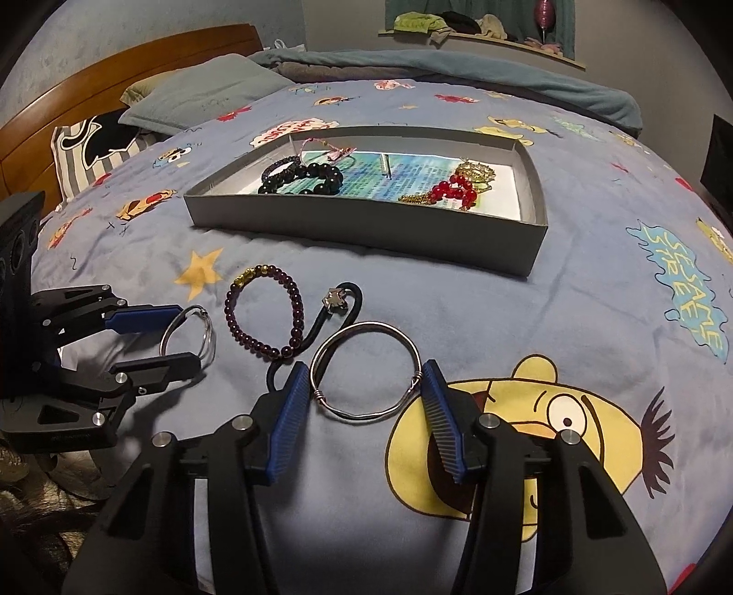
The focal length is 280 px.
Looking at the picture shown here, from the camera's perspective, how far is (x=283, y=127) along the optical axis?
1.514 ft

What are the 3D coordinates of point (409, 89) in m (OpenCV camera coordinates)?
(0.148, -0.677, 0.707)

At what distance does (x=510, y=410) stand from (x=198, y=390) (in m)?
0.16

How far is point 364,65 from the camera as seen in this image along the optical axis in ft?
2.90

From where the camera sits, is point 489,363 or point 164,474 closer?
point 164,474

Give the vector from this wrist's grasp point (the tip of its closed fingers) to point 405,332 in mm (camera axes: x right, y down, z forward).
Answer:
(19, -21, 4)

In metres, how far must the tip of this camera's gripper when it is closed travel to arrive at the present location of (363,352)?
0.01

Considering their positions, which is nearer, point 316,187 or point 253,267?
point 253,267

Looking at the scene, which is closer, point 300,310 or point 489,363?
point 489,363

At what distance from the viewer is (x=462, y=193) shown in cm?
21.2

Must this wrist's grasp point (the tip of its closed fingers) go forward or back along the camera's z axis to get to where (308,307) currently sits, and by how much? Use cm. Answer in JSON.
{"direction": "forward", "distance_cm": 2.3}

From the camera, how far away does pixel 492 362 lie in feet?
0.38

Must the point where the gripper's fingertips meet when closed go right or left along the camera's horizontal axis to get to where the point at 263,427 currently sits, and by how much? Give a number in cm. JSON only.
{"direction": "left", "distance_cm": 3.2}

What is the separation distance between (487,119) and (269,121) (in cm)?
46.9

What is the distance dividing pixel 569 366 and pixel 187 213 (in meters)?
0.36

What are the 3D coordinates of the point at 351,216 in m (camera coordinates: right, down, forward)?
(-0.007, -0.050, 0.162)

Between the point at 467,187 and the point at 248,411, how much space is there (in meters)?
0.23

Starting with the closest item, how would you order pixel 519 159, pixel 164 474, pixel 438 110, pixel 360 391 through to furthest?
1. pixel 164 474
2. pixel 360 391
3. pixel 519 159
4. pixel 438 110

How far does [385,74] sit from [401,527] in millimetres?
1289

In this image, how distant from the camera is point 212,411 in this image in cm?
12.8

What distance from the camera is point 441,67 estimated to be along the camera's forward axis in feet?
2.64

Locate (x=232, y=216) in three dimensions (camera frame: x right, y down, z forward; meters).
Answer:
(-0.105, -0.068, 0.204)

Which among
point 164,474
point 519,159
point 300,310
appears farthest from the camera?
point 519,159

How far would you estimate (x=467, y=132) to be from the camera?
251mm

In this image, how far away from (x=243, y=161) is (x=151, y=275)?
169 millimetres

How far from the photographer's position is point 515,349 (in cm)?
11.7

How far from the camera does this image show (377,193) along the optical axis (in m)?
0.23
